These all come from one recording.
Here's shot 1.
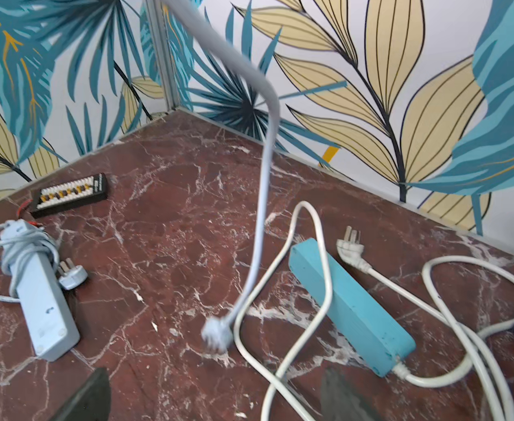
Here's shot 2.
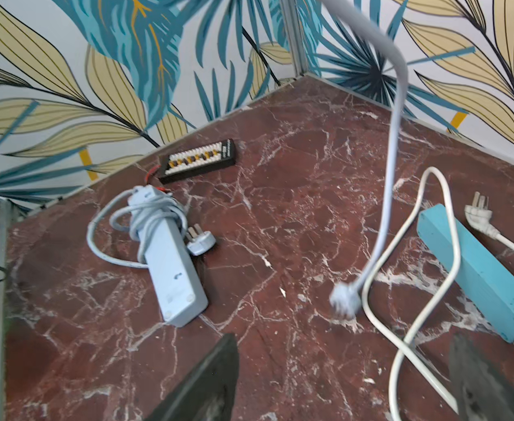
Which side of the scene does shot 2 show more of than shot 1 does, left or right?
left
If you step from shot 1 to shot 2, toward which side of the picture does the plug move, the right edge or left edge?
right edge
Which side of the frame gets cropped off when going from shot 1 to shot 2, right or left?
right
